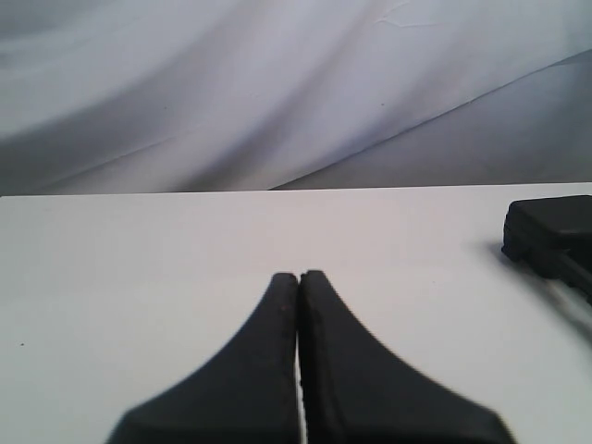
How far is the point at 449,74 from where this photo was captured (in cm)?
86.9

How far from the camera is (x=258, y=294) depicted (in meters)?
0.47

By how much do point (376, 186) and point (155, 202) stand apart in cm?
47.2

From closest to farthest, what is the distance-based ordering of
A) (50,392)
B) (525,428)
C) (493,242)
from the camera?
(525,428), (50,392), (493,242)

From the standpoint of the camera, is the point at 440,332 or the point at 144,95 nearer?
the point at 440,332

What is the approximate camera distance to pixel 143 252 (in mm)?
554

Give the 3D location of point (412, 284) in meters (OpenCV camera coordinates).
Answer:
(0.123, 0.087, 0.478)

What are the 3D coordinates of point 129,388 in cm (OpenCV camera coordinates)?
(-13.2, 14.8, 36.6)

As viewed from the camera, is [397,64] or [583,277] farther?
[397,64]

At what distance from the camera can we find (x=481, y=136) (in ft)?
3.02

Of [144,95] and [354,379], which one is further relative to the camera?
[144,95]

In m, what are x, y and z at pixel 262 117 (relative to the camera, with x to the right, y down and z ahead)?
(-0.063, -0.164, 0.891)

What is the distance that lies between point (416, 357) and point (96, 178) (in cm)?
76.8

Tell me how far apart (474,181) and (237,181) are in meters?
0.50

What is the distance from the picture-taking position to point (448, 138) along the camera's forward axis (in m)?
0.92

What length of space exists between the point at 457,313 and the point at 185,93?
64.5 cm

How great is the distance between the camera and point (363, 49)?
848 mm

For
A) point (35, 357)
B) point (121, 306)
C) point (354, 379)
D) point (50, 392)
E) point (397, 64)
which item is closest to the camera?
point (354, 379)

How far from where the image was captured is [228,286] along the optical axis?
484 mm

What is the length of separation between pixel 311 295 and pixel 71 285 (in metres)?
0.47

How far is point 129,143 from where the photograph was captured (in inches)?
35.69

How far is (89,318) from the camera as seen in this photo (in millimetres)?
444

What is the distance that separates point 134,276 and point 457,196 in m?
0.45
